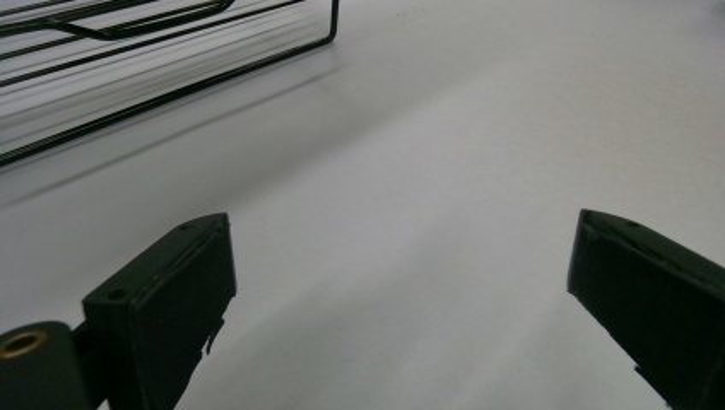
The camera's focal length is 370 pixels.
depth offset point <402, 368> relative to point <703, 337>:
6 cm.
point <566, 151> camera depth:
19 cm.
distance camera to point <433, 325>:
13 cm.
